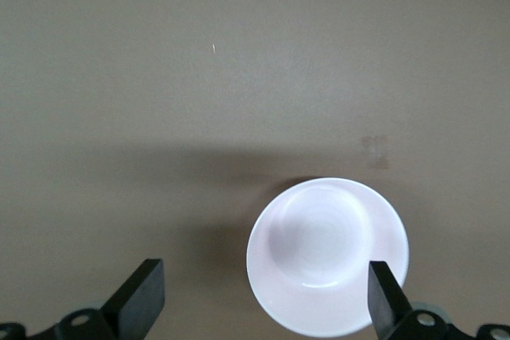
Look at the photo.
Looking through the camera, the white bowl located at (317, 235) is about 299 mm away.
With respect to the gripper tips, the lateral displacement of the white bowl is 34 mm to the right.
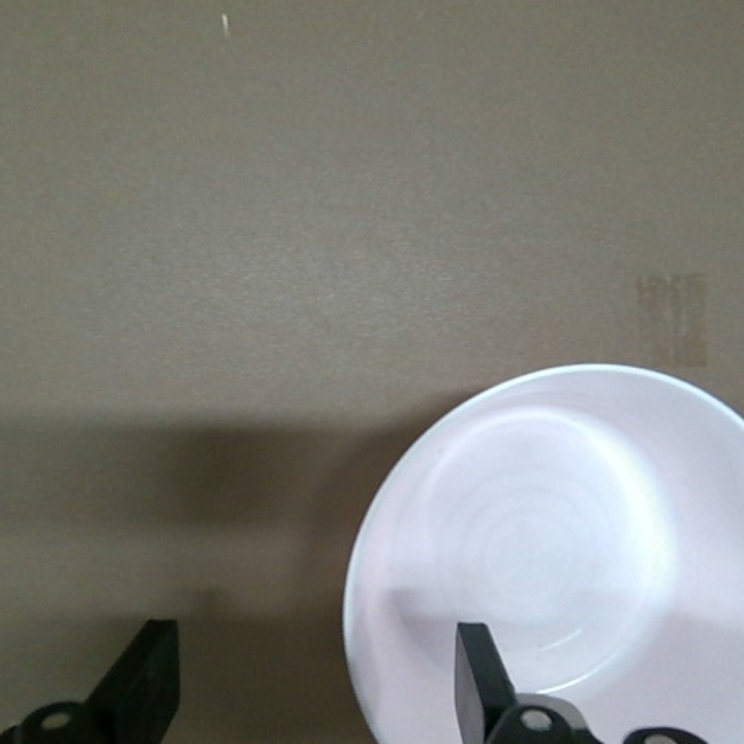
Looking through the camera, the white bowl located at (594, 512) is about 202 mm away.
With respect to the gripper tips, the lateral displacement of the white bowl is 84 mm to the right.
